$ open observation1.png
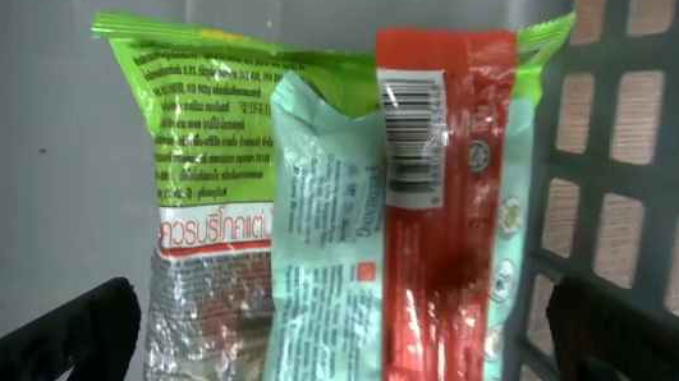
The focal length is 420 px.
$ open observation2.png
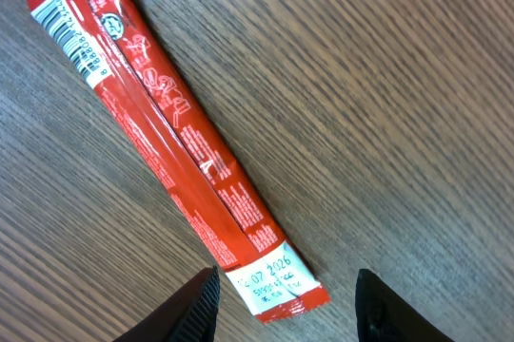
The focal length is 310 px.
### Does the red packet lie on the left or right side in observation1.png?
right

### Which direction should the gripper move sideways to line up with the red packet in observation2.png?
left

